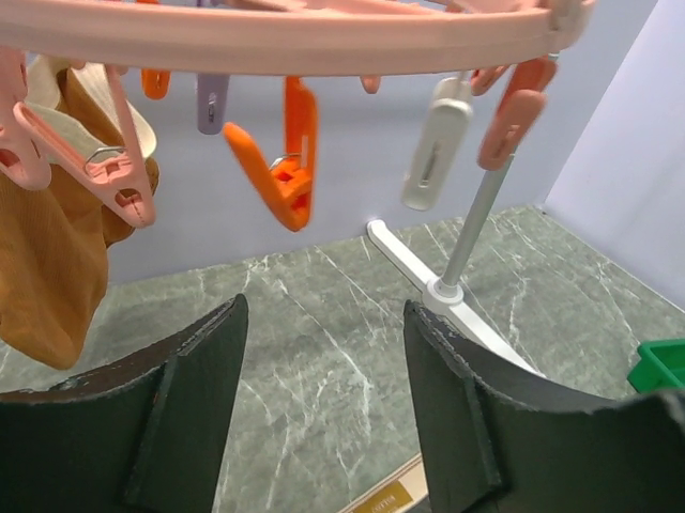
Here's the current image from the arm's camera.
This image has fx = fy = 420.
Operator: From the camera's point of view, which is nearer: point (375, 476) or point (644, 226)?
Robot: Point (375, 476)
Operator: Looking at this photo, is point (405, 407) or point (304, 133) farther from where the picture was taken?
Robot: Point (405, 407)
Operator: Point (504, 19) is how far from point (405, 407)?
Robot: 43.4 cm
